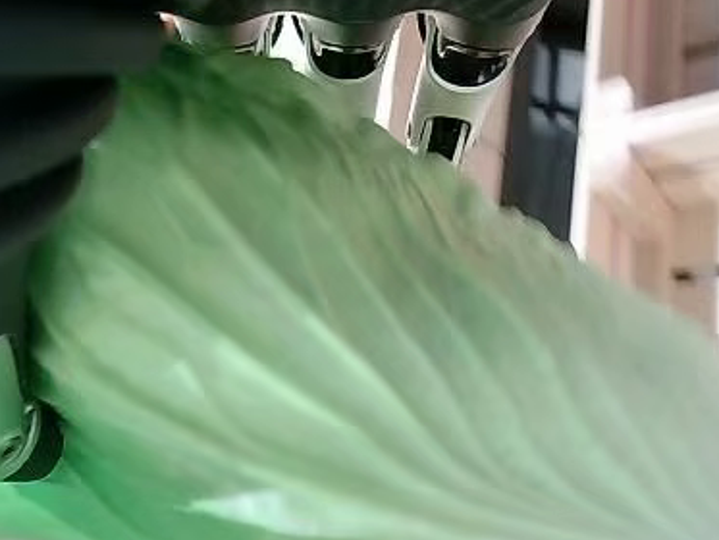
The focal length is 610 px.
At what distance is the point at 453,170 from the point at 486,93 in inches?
1.75

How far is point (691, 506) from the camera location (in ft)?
0.369

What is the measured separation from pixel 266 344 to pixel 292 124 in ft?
0.107

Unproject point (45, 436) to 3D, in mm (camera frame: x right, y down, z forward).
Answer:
(-45, 23, 81)

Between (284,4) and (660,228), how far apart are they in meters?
0.522

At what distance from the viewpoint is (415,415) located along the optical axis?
3.28 inches

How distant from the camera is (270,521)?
0.088m

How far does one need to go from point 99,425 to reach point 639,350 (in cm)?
8.5

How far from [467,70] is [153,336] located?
82mm

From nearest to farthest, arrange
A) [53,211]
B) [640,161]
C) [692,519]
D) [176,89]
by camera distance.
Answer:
[53,211] < [176,89] < [692,519] < [640,161]

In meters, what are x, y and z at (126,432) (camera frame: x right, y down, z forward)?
(-0.033, 0.023, 0.081)

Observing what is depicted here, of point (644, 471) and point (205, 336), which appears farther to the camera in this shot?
point (644, 471)

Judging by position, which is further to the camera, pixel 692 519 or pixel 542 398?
pixel 692 519

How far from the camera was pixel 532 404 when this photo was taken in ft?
0.296

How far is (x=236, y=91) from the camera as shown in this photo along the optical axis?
0.295ft

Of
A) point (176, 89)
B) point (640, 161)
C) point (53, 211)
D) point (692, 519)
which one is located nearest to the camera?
point (53, 211)

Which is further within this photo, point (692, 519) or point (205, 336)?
point (692, 519)

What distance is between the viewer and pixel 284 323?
78 mm

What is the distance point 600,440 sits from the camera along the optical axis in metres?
0.096

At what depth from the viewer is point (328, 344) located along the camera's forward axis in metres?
0.078

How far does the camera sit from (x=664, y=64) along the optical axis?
0.591 metres

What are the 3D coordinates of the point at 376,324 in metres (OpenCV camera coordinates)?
(0.002, 0.007, 0.081)
